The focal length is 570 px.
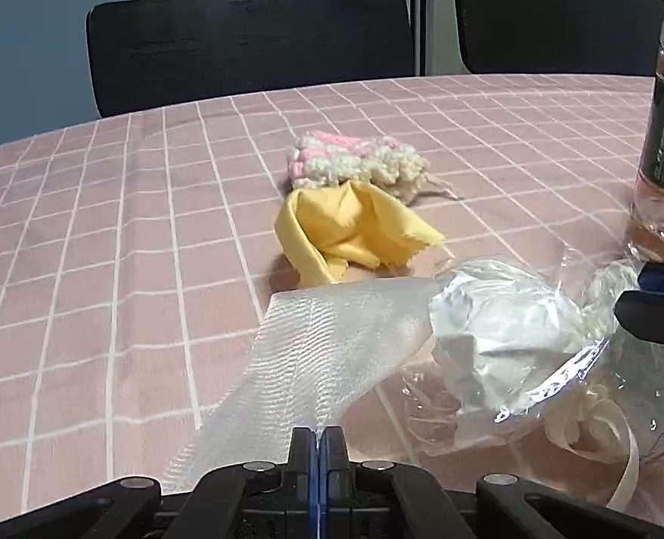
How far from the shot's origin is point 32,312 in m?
0.300

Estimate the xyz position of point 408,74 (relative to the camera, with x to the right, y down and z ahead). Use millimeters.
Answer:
(101, -262, 725)

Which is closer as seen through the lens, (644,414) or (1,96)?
(644,414)

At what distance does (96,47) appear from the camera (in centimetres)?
62.0

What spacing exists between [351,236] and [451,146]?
20.3cm

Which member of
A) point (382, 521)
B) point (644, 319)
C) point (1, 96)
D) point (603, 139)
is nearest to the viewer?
point (382, 521)

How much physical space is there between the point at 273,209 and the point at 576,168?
25.5 cm

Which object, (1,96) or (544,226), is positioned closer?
(544,226)

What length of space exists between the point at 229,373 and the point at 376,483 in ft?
0.516

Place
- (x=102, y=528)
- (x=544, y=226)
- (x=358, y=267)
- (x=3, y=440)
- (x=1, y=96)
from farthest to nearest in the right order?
(x=1, y=96), (x=544, y=226), (x=358, y=267), (x=3, y=440), (x=102, y=528)

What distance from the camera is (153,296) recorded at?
1.005 feet

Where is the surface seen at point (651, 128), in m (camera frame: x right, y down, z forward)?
(0.172, -0.079, 0.265)

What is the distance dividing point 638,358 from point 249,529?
134mm

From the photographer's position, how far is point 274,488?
0.105 meters

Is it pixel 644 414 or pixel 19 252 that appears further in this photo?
pixel 19 252

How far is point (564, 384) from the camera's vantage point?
16.2cm

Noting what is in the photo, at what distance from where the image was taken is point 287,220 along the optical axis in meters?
0.276

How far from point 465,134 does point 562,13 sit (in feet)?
1.510

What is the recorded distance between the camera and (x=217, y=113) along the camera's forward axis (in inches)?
22.74

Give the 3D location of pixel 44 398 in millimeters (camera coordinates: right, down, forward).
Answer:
(-137, 60, 241)

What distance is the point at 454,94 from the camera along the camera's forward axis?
2.000 ft

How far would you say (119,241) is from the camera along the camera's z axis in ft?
1.187

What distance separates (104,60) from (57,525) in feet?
2.194
